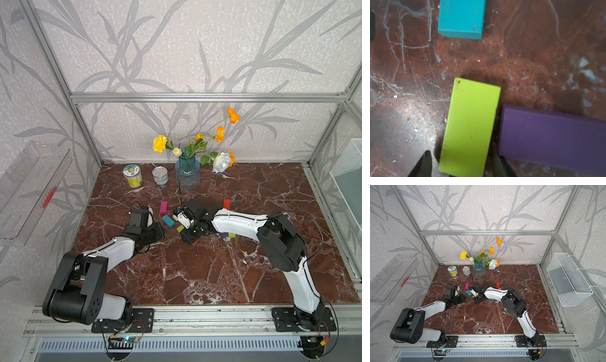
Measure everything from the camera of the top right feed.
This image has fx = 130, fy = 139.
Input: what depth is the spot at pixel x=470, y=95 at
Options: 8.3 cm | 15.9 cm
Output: 8.3 cm
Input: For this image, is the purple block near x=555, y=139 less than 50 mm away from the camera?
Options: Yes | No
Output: No
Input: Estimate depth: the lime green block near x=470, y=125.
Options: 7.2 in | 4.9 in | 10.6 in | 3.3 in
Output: 3.3 in
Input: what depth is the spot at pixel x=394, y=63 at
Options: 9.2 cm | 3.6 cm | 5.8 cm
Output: 9.2 cm
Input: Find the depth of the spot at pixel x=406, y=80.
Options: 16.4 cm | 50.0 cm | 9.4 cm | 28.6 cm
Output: 9.4 cm
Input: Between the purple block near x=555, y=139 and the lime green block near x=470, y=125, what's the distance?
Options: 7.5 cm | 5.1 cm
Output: 5.1 cm
